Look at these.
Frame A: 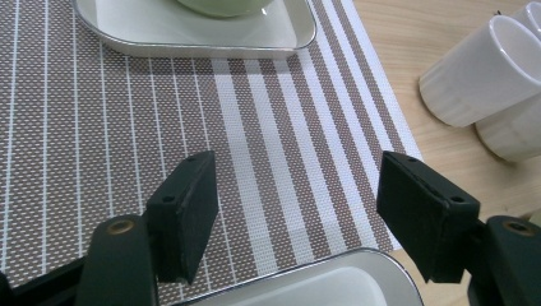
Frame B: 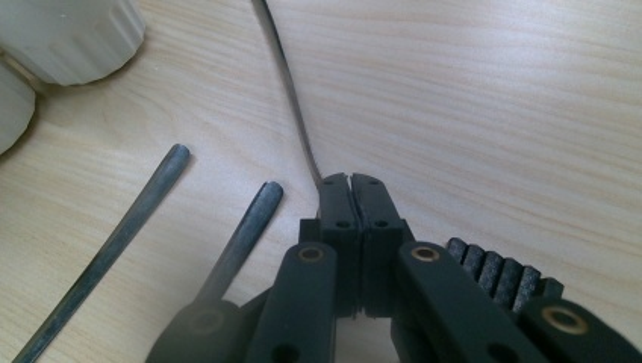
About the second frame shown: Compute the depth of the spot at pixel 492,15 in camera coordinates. 17.3cm
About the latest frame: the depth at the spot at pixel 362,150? 14.3cm
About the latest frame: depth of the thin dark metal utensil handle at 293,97 15.6cm
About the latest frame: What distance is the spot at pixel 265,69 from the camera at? 16.5cm
